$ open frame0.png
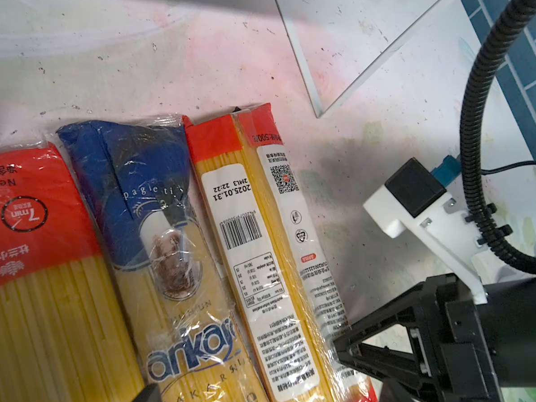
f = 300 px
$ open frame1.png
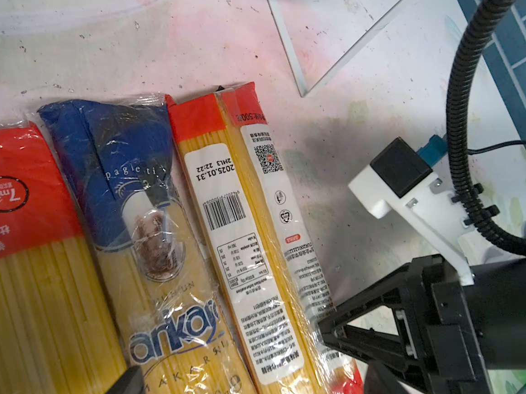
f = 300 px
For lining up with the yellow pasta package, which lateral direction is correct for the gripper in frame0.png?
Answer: left
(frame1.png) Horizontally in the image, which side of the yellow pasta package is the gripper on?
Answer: right
